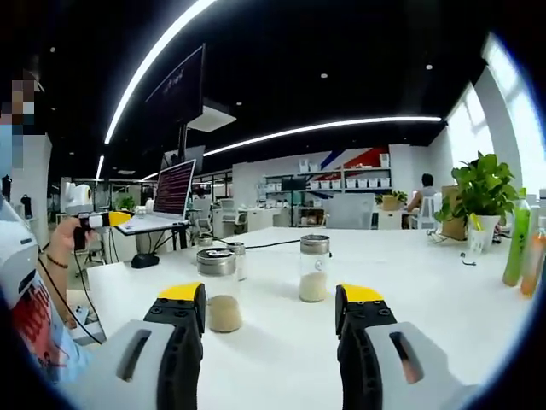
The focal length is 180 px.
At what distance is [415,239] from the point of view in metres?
0.642

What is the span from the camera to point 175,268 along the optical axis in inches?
17.97

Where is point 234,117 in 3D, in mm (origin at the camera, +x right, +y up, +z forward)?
(-689, 1608, 2998)

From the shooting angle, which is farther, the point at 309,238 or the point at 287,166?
the point at 287,166

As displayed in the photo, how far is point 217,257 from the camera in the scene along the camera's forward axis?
21.3cm

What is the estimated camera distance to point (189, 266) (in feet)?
1.604

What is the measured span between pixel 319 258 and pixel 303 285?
0.211 ft

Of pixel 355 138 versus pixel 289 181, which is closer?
pixel 289 181

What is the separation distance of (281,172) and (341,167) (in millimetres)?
1802

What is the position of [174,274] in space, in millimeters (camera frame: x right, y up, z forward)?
(-262, -189, 410)

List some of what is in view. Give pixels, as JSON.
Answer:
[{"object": "white worktop", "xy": [426, 316]}, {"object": "clear glass seasoning bottle", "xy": [216, 290]}]

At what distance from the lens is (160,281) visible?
35.7 cm

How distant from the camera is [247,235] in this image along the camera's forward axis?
1.026m

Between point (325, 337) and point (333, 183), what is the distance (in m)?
5.122

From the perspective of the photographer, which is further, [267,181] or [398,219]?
[267,181]

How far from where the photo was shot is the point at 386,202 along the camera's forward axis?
2.556m

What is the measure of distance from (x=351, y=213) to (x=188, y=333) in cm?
161.5

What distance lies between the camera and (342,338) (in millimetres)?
65
